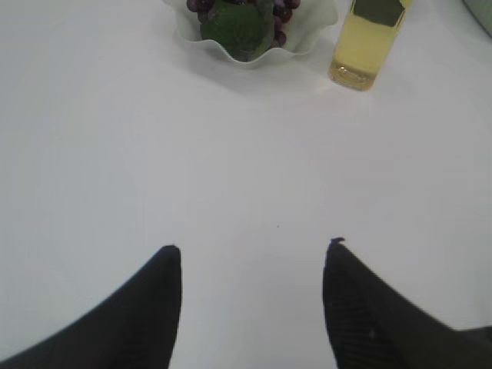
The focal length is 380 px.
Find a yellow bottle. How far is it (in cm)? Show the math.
Location: (373, 22)
Edges: (344, 27), (389, 48)
Span in pixels = sqrt((389 - 344)^2 + (48 - 27)^2) = 50 px
Real span ≈ 5.6 cm
Depth = focal length * real span / span in pixels = 380 * 5.6 / 50 = 42.6 cm
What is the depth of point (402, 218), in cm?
38.5
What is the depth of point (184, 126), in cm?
42.5
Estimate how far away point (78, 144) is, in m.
0.400
